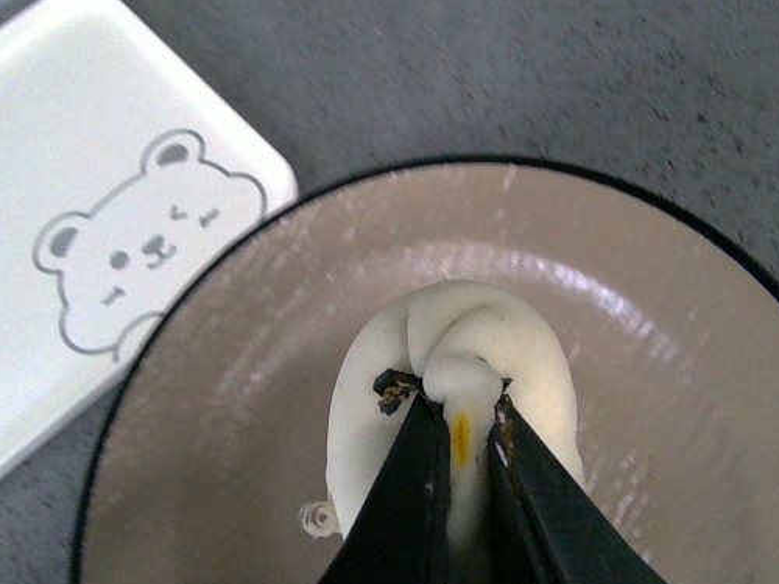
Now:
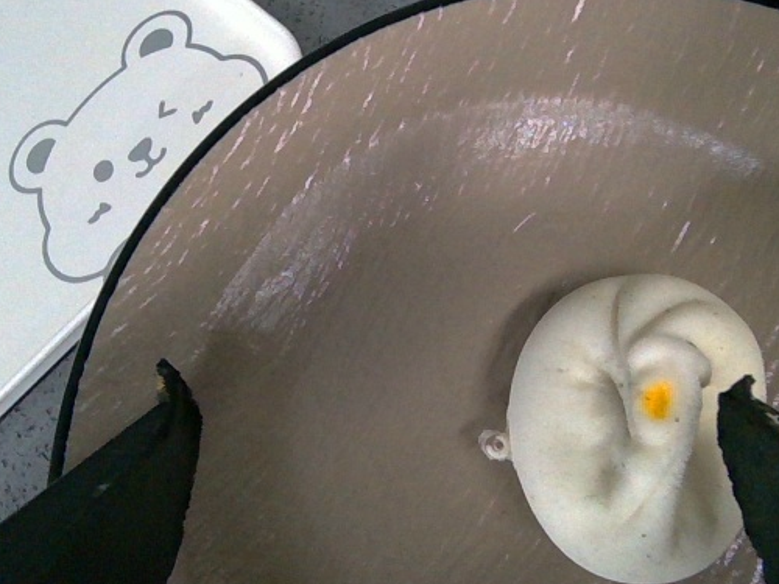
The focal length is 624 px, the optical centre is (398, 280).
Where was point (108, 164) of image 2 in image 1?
[123, 254]
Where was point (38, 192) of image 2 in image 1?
[59, 273]
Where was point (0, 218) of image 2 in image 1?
[22, 294]
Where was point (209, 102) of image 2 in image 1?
[216, 210]
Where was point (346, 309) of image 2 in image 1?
[323, 392]
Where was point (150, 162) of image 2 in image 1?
[161, 256]
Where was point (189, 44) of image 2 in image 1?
[201, 160]
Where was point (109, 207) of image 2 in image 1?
[123, 292]
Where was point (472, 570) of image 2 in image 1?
out of view
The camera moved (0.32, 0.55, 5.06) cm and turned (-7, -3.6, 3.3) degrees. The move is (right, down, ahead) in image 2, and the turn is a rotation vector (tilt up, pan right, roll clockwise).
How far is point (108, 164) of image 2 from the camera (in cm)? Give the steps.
In image 1: (123, 254)
Lens distortion: small
With the camera's turn undone = (123, 254) rotated by (7, 3.6, -3.3) degrees = (163, 193)
Parallax in x = 163 - 108 = 55 px
Pixels from centre = 163 - 398 = -235 px
Depth = (focal length × move right - pixels from centre × move ahead) / parallax = (624 × 0.32 - (-235) × 5.06) / 55 = (199.68 - (-1189.1)) / 55 = 1388.78 / 55 = 25.3 cm
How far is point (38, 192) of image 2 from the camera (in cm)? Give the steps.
In image 1: (59, 273)
Lens distortion: small
With the camera's turn undone = (59, 273) rotated by (7, 3.6, -3.3) degrees = (104, 216)
Parallax in x = 104 - 38 = 66 px
Pixels from centre = 104 - 398 = -294 px
Depth = (focal length × move right - pixels from centre × move ahead) / parallax = (624 × 0.32 - (-294) × 5.06) / 66 = (199.68 - (-1487.64)) / 66 = 1687.32 / 66 = 25.6 cm
